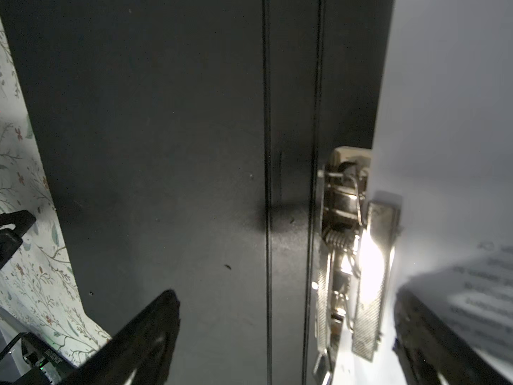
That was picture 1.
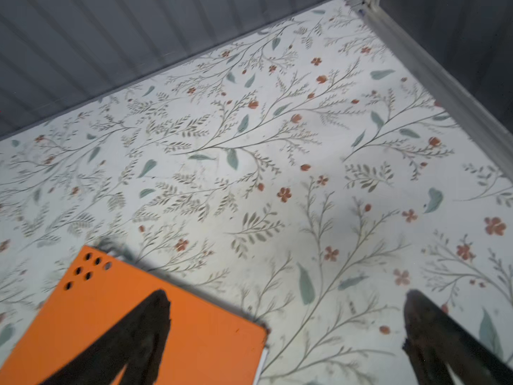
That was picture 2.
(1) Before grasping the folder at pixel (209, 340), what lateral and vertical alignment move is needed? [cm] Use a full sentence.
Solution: For a straight-on approach to the folder at pixel (209, 340), shift the end effector 7.0 cm left and 13.9 cm down.
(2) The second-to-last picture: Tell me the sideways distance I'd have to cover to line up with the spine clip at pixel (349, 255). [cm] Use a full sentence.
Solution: The TCP must translate sideways to align with the spine clip at pixel (349, 255), by 2.5 cm right.
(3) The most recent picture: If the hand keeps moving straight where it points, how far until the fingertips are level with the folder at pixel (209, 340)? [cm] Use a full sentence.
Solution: The forward offset of the folder at pixel (209, 340) from the gripper's fingertips along the tool axis is 6.6 cm.
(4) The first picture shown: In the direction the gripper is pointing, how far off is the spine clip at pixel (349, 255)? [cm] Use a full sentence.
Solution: Projected onto the approach axis, the distance from the fingertips to the spine clip at pixel (349, 255) comes to 0.7 cm.
